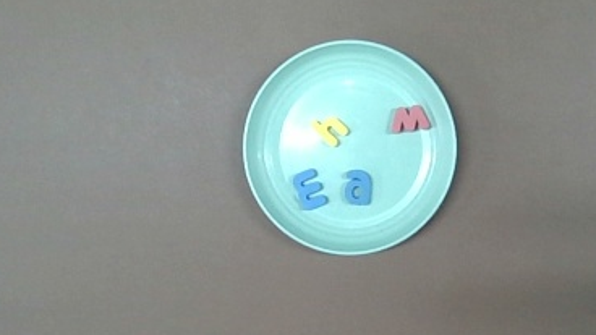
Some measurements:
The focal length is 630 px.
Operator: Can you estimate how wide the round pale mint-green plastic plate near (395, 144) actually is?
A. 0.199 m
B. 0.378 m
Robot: A. 0.199 m
